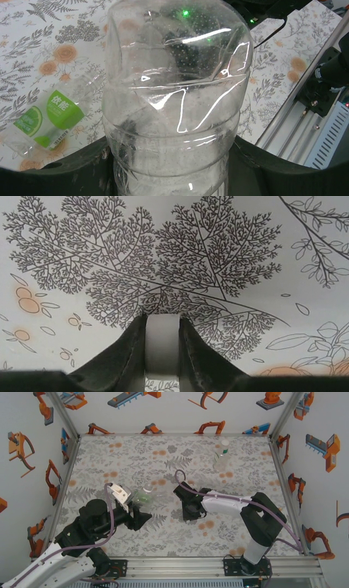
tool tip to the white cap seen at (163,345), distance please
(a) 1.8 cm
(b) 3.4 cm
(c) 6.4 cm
a
